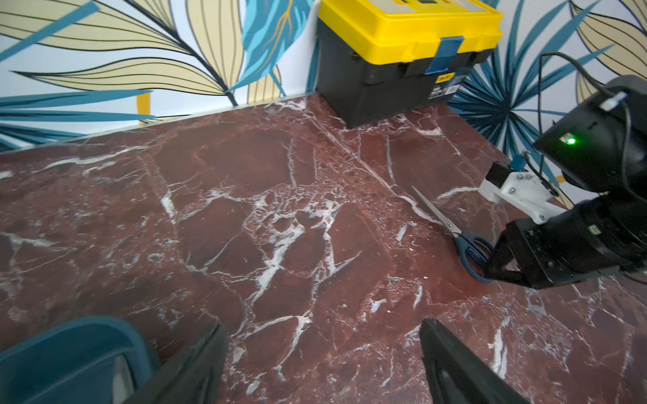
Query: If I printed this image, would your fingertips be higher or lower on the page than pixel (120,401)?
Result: Higher.
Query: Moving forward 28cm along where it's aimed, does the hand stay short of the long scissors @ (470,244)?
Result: No.
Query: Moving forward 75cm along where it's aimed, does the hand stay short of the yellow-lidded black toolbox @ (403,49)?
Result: No.
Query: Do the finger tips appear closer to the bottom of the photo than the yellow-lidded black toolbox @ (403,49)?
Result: Yes.
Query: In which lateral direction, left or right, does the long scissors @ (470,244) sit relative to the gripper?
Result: Right.
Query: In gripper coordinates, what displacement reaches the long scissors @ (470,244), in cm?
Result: 22.3cm to the right, 12.2cm down and 21.4cm forward.
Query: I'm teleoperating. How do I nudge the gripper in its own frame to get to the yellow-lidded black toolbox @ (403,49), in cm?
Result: 12.5cm to the right, 12.6cm up and 35.1cm forward.
